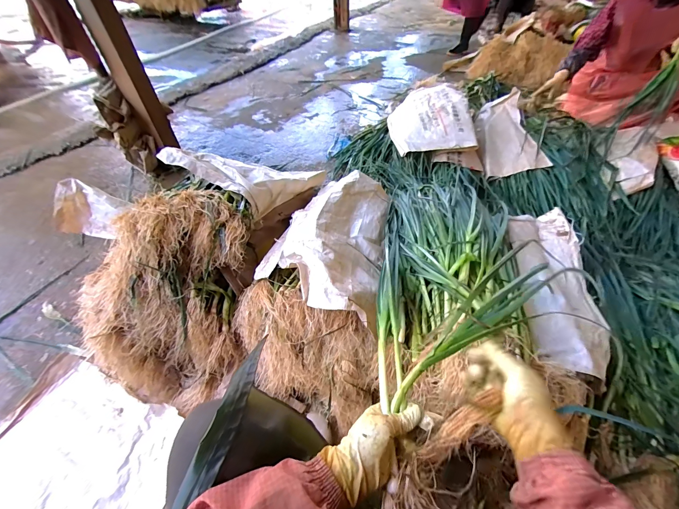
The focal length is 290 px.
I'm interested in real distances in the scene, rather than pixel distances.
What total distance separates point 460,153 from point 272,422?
1179 millimetres

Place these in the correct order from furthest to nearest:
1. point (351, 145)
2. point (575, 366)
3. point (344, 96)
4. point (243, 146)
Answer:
point (344, 96) → point (243, 146) → point (351, 145) → point (575, 366)

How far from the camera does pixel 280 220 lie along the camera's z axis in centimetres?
94.1

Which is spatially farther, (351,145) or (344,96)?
(344,96)

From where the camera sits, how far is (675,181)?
1101 millimetres

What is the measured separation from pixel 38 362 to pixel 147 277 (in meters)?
0.54

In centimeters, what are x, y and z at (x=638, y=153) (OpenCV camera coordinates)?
(117.2, -39.8, 113.6)

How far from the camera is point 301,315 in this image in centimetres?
63.1

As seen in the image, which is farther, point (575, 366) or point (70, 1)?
point (70, 1)

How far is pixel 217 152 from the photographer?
5.721ft

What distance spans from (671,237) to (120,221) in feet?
5.50

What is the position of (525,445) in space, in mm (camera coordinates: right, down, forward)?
(198, 203, 308)

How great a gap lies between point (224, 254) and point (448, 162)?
36.35 inches

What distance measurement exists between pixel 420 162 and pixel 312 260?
30.56 inches

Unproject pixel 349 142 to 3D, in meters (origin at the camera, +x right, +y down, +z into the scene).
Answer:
(0.056, -0.620, 1.599)

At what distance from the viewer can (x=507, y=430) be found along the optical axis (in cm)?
32.8

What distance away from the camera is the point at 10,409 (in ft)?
2.39

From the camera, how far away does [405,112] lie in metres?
1.31

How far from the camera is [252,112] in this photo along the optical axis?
2160 millimetres

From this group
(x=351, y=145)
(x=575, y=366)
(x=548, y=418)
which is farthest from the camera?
(x=351, y=145)

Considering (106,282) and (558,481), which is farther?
(106,282)

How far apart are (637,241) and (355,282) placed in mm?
1086

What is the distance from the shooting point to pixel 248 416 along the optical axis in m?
0.36
